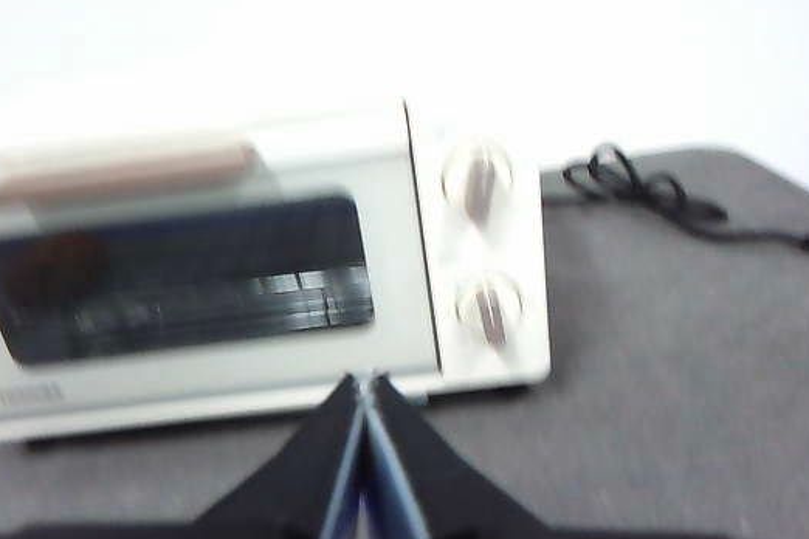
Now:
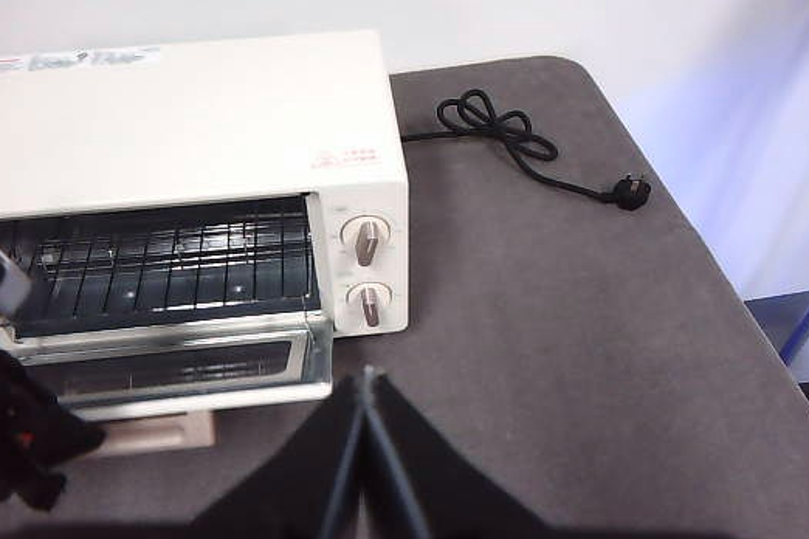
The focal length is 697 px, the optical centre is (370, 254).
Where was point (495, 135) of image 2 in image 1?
[641, 201]
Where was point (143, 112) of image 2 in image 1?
[202, 92]
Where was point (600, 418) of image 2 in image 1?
out of view
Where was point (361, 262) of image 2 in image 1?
[474, 220]
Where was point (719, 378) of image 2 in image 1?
out of view
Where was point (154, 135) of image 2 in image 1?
[209, 101]
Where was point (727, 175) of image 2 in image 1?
out of view
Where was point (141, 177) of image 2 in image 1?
[182, 121]
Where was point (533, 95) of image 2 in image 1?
[681, 175]
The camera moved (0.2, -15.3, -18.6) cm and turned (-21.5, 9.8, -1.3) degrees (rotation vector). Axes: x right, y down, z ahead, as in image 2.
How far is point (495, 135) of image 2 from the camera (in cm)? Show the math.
Match in image 1: (641, 201)
Lens distortion: small
With the camera's turn undone = (641, 201) rotated by (21.5, -9.8, 1.3) degrees = (534, -68)
Disparity in y = -68 - 135 = -203 px
Pixels from centre = -68 - 254 = -322 px
Depth = (focal length · move down - pixels from centre · move ahead) / disparity = (697 · (-15.3) - (-322) · (-18.6)) / (-203) = (-10664.1 - 5989.2) / (-203) = -16653.3 / (-203) = 82.0 cm
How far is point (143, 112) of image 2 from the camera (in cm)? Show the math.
Match in image 1: (202, 92)
Lens distortion: small
With the camera's turn undone = (202, 92) rotated by (21.5, -9.8, 1.3) degrees = (29, -258)
Disparity in y = -258 - 112 = -370 px
Pixels from centre = -258 - 254 = -512 px
Depth = (focal length · move down - pixels from centre · move ahead) / disparity = (697 · (-15.3) - (-512) · (-18.6)) / (-370) = (-10664.1 - 9523.2) / (-370) = -20187.3 / (-370) = 54.6 cm
